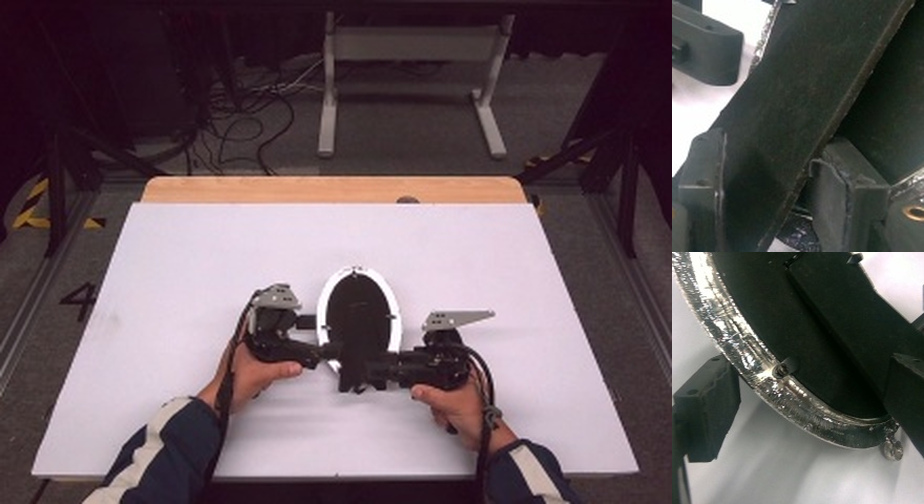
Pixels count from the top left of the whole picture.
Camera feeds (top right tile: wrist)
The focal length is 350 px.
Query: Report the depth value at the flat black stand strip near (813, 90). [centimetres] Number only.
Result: 9.3
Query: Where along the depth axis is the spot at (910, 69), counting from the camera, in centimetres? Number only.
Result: 9.4
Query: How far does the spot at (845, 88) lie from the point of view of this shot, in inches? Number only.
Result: 3.5
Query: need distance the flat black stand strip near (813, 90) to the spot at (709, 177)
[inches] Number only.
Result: 1.5
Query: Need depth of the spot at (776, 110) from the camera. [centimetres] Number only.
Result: 9.8
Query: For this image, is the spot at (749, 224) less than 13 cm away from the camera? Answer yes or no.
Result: yes
